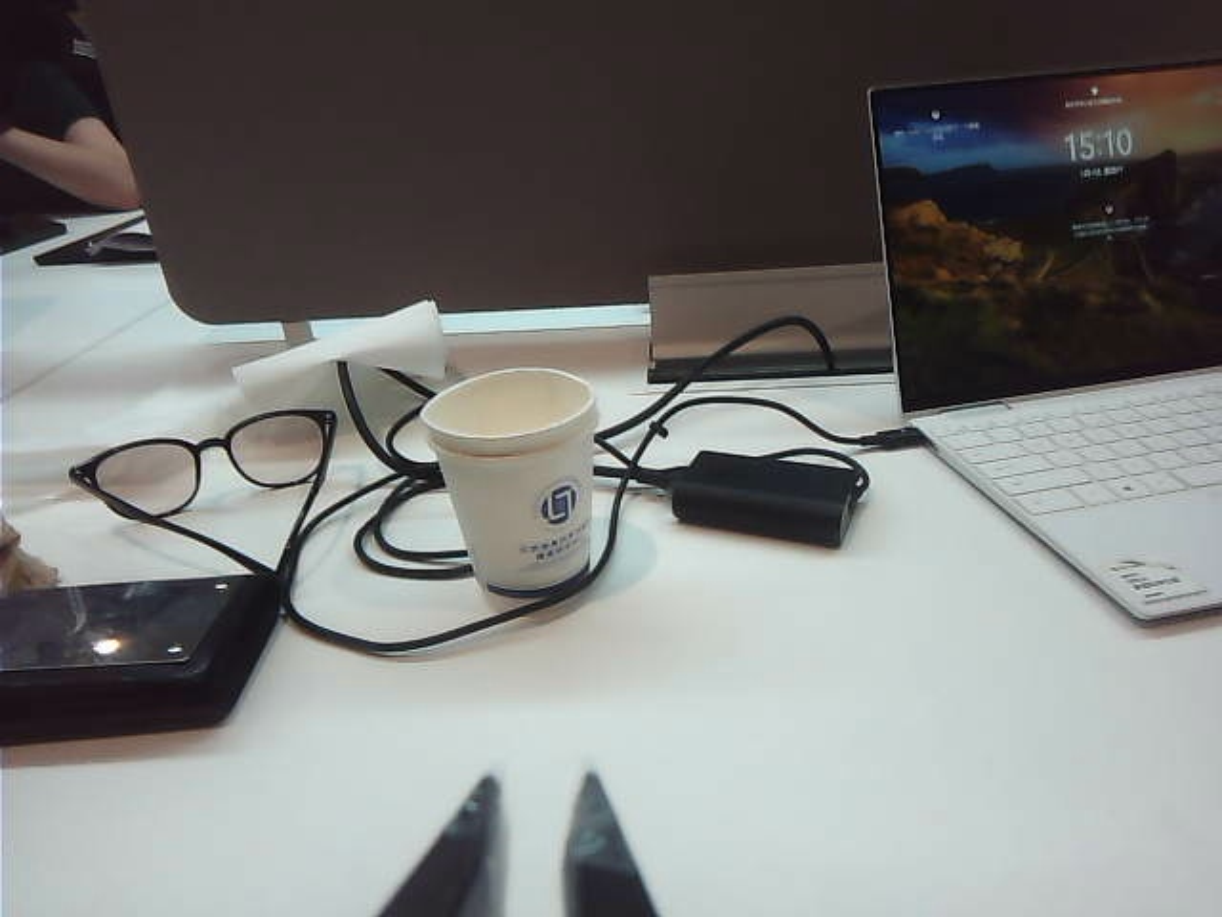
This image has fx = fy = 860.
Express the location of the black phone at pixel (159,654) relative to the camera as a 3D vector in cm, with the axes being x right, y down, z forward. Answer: (-18.6, 7.7, 34.6)
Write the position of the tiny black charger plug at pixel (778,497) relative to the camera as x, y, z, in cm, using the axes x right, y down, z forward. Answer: (7.6, 1.9, 43.6)
